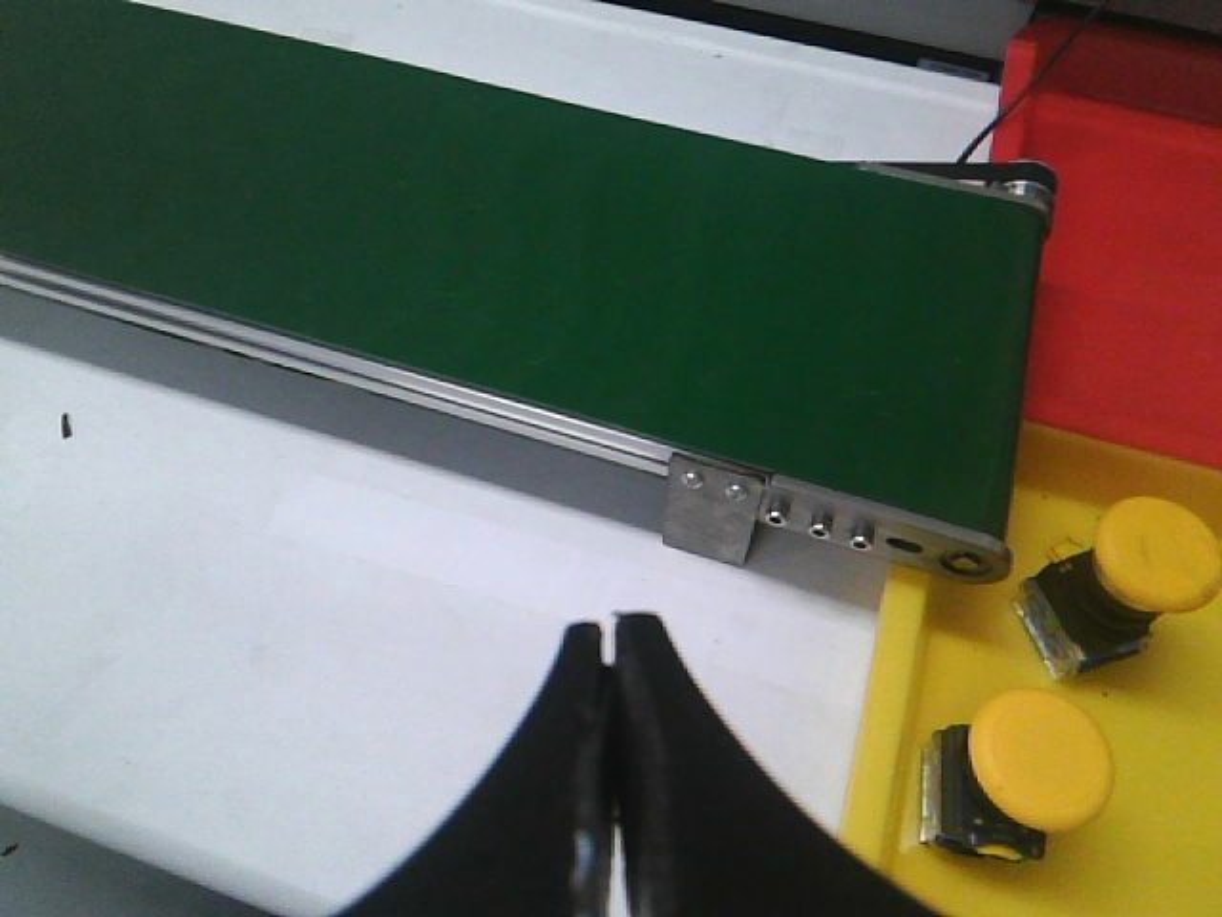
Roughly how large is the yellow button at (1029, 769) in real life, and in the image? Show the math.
Real size ~ 3.6 cm
Edge pixels: (996, 803), (1085, 714)
Size in pixels = sqrt((1085 - 996)**2 + (803 - 714)**2) = 126 px
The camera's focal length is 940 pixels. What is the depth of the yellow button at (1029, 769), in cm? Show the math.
Depth = focal length * real size / size in pixels = 940 * 3.6 / 126 = 26.9 cm
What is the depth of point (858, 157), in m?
0.483
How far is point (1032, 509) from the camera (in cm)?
38.0
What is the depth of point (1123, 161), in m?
0.477
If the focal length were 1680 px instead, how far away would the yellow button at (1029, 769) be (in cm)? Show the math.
Depth = focal length * real size / size in pixels = 1680 * 3.6 / 126 = 48.0 cm
